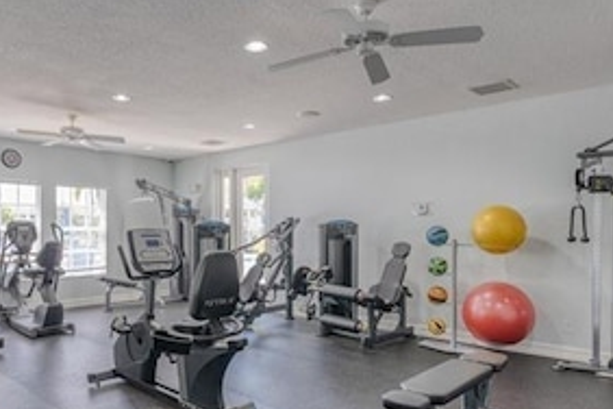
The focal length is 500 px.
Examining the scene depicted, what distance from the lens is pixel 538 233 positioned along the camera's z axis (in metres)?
5.63

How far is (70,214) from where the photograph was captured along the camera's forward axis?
792cm

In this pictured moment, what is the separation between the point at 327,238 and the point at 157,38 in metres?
3.91

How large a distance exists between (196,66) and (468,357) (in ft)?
9.85

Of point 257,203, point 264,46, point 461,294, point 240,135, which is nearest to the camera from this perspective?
point 264,46

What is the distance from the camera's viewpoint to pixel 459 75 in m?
4.72

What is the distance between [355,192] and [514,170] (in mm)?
2020

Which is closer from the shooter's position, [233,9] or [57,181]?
[233,9]

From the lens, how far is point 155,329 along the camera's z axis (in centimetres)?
374

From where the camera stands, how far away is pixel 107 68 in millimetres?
4076

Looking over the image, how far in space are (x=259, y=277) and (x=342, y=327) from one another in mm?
1197

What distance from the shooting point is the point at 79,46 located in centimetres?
357

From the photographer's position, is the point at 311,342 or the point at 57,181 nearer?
the point at 311,342

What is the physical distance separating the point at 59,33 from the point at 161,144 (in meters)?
4.54

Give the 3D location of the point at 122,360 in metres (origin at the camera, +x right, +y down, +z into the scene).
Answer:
(-1.62, 1.36, 4.08)

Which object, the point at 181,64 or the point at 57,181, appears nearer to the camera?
the point at 181,64

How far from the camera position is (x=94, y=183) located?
8.18 m

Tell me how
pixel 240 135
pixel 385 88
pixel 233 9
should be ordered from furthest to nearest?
1. pixel 240 135
2. pixel 385 88
3. pixel 233 9

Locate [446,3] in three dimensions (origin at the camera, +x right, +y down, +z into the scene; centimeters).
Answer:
(78, -116, 322)

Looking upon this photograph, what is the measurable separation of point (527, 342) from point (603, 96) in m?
2.55

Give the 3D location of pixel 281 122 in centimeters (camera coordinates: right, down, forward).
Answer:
(-39, -100, 648)

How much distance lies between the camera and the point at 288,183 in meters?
7.85

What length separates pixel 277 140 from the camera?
7.80 meters
